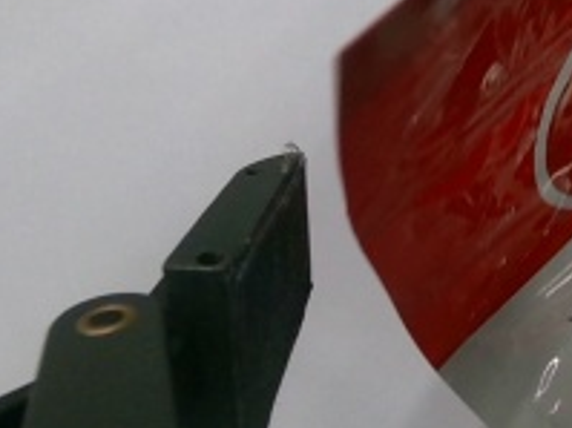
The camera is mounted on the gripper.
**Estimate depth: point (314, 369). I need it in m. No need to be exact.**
roughly 0.18 meters

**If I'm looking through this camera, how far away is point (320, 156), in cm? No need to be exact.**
roughly 21 centimeters

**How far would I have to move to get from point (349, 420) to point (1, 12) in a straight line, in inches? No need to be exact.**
roughly 10 inches

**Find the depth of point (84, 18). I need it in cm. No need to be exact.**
roughly 29 centimeters

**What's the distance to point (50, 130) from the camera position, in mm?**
roughly 259 millimeters

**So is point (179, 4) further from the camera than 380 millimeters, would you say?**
no

